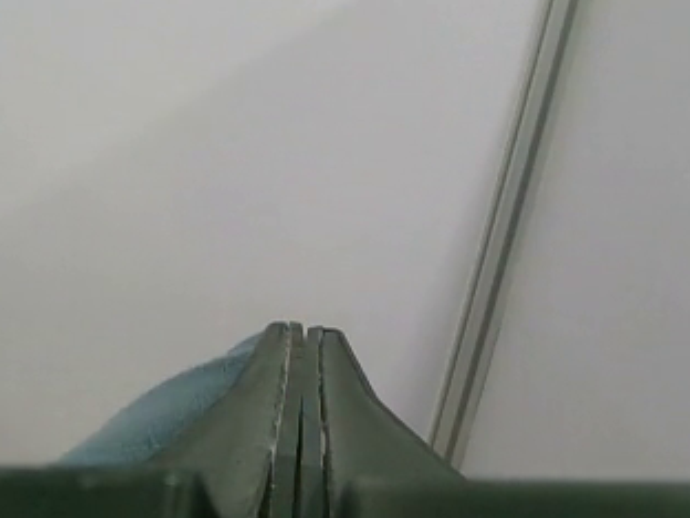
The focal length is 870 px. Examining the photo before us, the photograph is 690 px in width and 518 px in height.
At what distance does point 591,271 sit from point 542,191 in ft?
0.41

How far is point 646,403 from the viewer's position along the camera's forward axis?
620mm

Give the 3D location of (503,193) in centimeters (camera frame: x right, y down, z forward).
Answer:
(15.1, -6.3, 83.3)

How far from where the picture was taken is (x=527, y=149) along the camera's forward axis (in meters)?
0.82

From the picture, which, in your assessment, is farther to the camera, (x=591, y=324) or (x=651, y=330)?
(x=591, y=324)

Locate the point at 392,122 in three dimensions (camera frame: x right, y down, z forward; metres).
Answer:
(0.043, -0.126, 0.799)

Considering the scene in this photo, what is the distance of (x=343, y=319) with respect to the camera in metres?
0.85

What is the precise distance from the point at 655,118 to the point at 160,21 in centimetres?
41.4

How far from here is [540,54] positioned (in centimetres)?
79.8

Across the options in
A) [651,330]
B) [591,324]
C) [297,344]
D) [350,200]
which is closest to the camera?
[297,344]

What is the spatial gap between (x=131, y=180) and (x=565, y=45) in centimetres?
41.4

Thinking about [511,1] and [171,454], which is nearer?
[171,454]

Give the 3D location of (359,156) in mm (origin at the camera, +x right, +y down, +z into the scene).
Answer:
(13, -96, 804)

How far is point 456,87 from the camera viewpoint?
79.9 centimetres

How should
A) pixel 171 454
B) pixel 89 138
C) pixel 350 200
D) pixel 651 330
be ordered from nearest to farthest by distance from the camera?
pixel 171 454 → pixel 651 330 → pixel 89 138 → pixel 350 200

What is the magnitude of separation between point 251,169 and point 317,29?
0.454ft

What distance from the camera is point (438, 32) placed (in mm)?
780

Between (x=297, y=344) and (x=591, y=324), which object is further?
(x=591, y=324)

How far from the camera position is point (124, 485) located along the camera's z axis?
34 mm

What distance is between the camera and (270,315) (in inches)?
33.03

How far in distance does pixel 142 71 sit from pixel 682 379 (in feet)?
1.63

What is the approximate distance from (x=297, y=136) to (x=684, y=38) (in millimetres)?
333

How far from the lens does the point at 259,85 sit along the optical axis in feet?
2.52
